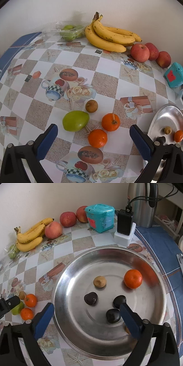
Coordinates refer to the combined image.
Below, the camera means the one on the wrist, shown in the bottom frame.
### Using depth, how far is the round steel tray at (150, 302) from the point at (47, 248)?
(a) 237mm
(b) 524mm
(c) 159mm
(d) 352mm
(d) 352mm

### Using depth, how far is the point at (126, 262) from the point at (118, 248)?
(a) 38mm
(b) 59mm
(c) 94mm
(a) 38mm

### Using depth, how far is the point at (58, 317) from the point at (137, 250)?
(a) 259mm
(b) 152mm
(a) 259mm

